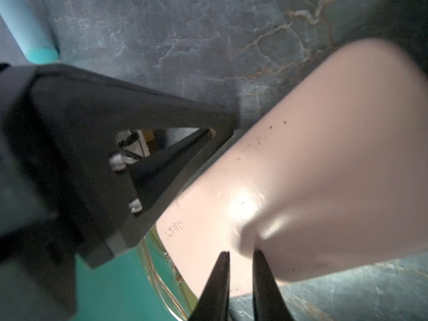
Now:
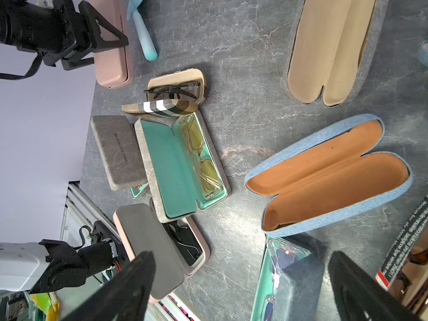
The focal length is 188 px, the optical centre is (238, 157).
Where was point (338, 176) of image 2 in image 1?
out of view
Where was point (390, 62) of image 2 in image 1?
out of view
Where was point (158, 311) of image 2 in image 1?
out of view
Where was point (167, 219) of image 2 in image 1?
out of view
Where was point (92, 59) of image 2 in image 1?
out of view
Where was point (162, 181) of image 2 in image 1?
out of view
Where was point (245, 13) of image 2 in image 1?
out of view
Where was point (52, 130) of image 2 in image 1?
out of view
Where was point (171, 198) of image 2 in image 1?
out of view
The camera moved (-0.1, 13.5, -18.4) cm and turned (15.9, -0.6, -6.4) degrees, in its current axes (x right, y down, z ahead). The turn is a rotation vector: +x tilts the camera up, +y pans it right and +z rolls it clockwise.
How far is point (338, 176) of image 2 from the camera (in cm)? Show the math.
Match in image 1: out of view, so can't triangulate
Estimated depth: about 22.1 cm
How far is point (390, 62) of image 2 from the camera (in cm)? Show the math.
Match in image 1: out of view, so can't triangulate
Estimated depth: about 20.7 cm
